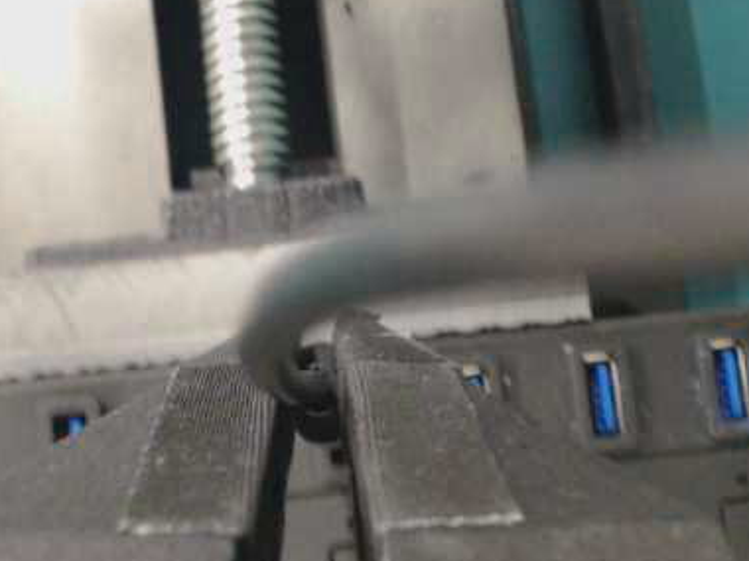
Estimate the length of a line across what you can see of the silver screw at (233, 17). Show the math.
Actual size ≈ 1.3 cm
Opposite edges: (201, 21), (274, 14)
Size in the image = √((274 - 201)² + (21 - 14)²) = 73 px
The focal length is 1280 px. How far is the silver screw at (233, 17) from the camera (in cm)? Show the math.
Depth = focal length × actual size / size in the image = 1280 × 1.3 / 73 = 22.8 cm
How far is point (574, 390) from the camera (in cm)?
20.3
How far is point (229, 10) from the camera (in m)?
0.217
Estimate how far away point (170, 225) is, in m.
0.205
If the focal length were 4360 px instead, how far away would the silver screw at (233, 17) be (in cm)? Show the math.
Depth = focal length × actual size / size in the image = 4360 × 1.3 / 73 = 77.6 cm
